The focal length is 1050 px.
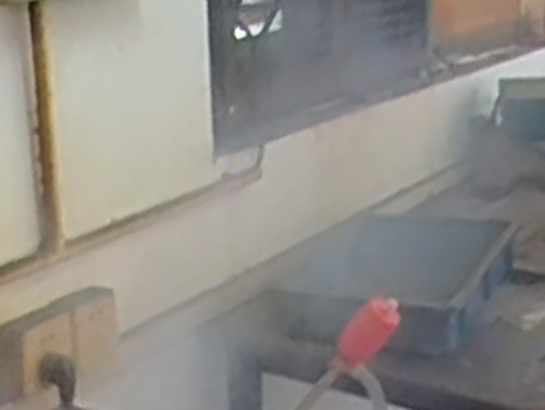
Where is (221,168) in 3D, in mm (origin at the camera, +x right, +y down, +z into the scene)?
(-83, -60, 1696)

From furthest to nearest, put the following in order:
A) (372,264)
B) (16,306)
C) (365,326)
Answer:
(372,264)
(365,326)
(16,306)

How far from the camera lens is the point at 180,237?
5.231 ft

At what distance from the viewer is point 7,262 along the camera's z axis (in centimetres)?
128.2

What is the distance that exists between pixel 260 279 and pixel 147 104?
0.311 m

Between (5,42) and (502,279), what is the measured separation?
998mm

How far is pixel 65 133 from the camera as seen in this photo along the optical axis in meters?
1.335

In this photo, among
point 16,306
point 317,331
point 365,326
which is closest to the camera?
point 16,306

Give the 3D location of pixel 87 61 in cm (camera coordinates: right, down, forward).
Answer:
(-24.3, -18.8, 135.5)

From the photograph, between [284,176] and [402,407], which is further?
[284,176]

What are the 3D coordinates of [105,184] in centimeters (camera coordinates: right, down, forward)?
(-22.8, -2.8, 142.3)

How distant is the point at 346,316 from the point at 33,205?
562 millimetres

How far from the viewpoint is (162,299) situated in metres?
1.525

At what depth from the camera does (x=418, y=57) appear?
94.51 inches

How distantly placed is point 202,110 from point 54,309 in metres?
0.441

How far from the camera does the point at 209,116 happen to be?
5.449 feet

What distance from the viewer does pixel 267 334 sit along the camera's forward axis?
1622 mm

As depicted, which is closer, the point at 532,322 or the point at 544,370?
the point at 544,370

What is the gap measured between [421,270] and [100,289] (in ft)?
1.993

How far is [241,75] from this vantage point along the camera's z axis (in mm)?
1736

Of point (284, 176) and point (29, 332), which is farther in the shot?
point (284, 176)

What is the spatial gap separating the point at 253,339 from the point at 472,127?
4.892ft

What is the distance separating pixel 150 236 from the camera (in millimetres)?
1522
